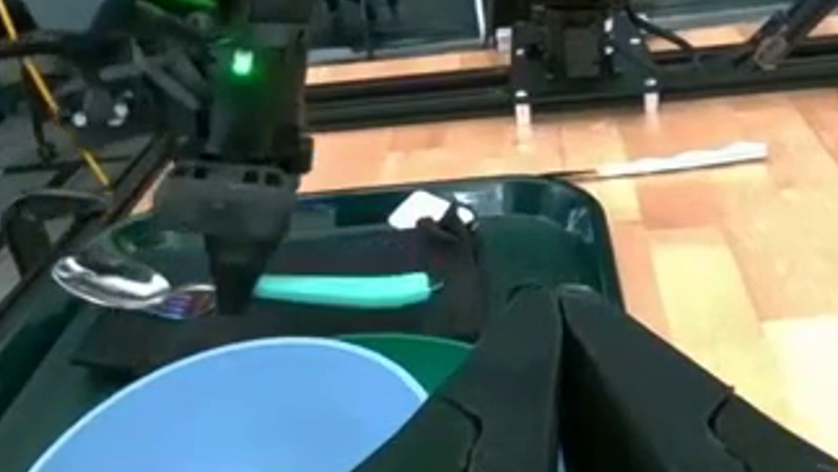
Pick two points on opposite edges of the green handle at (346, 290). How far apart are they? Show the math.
Physical span ≈ 9.9 cm
Endpoints: (255, 293), (431, 289)
Span in pixels = sqrt((431 - 255)^2 + (293 - 289)^2) = 176 px
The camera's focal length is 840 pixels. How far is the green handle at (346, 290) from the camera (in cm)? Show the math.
Depth = focal length * physical span / span in pixels = 840 * 9.9 / 176 = 47.2 cm
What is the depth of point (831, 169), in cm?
57.2
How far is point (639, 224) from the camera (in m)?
0.541
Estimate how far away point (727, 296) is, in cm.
46.5
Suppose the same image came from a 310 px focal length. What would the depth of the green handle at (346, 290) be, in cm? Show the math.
Depth = focal length * physical span / span in pixels = 310 * 9.9 / 176 = 17.4 cm
